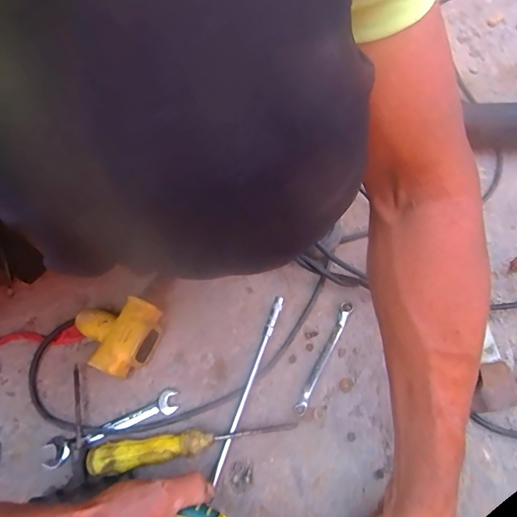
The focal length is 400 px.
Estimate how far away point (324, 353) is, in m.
0.450
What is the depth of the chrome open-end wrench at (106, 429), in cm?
41.9
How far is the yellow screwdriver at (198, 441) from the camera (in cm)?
40.0
